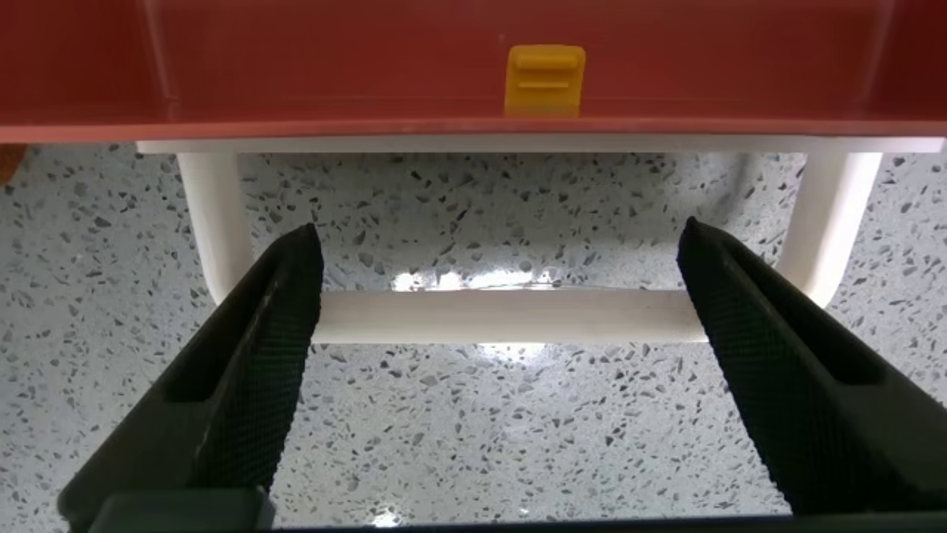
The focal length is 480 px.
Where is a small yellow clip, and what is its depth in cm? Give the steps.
Pixel: (543, 65)
Edge pixels: (506, 77), (581, 82)
Size in pixels = √((581 − 506)² + (82 − 77)²) = 75 px
True size ≈ 1.5 cm
Depth = focal length × true size / size in pixels = 480 × 1.5 / 75 = 9.6 cm
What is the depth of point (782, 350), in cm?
8.0
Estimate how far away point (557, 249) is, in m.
0.147
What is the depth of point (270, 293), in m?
0.090
